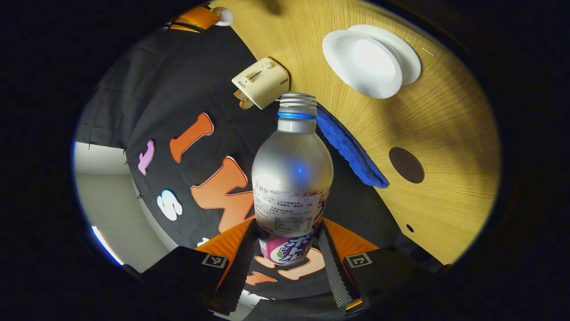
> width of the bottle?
about 5.5 centimetres
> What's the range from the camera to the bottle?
about 8.2 centimetres
